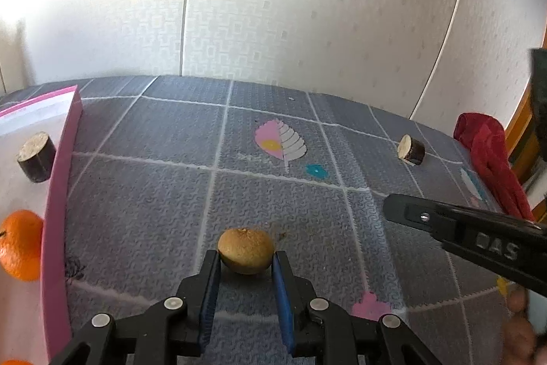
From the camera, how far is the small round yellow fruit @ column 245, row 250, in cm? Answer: Depth: 11.6 centimetres.
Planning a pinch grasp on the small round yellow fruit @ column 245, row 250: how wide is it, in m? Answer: It's about 0.028 metres across.
